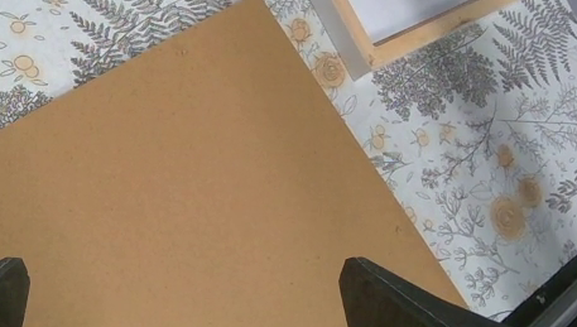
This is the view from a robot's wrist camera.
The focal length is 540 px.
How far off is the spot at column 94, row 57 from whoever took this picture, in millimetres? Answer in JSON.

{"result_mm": 343}

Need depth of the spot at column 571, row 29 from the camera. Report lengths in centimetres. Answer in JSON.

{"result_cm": 62.1}

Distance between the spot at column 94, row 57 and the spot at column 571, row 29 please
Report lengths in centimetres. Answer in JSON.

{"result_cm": 50.2}

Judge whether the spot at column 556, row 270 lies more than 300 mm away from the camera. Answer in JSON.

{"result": true}

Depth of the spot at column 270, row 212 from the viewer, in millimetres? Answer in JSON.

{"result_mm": 378}

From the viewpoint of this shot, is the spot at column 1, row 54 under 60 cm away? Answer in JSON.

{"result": true}

